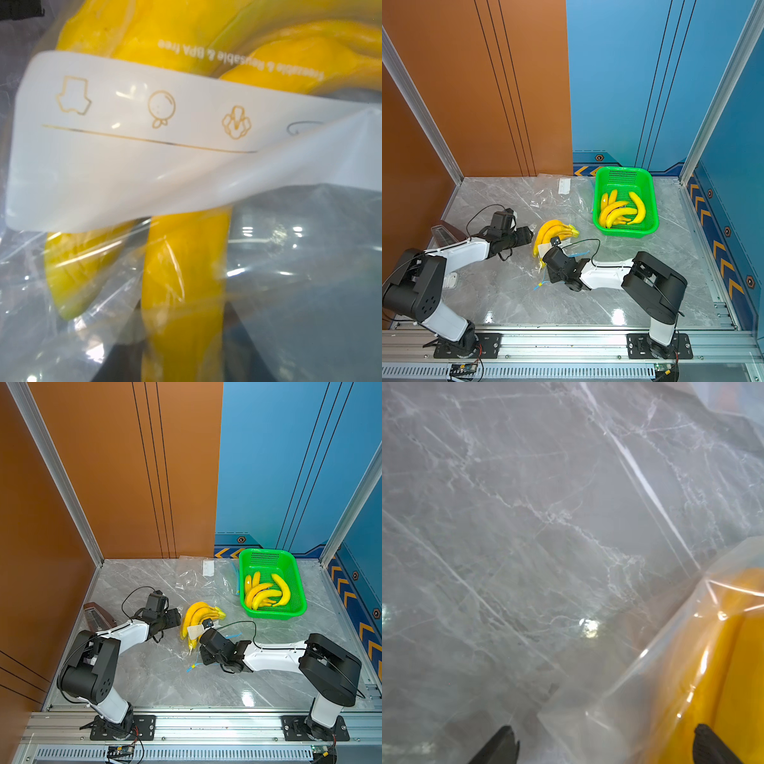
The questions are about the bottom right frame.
* **nearer jaws the bag at x=584, y=717 vs the bananas at x=761, y=686:** the bag
